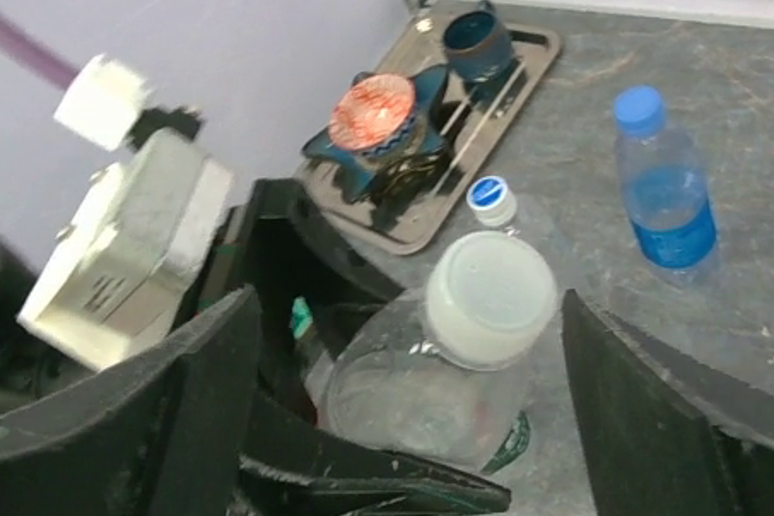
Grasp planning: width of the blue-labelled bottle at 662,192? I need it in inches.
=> Close to 2.5 inches.
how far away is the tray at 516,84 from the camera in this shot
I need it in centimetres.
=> Roughly 82.6 centimetres.
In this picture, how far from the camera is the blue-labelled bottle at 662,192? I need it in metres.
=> Close to 0.490 metres.
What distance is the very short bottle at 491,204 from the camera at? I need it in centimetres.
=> I'd estimate 47.0 centimetres.
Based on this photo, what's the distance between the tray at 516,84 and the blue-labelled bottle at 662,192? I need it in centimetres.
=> About 37.0 centimetres.
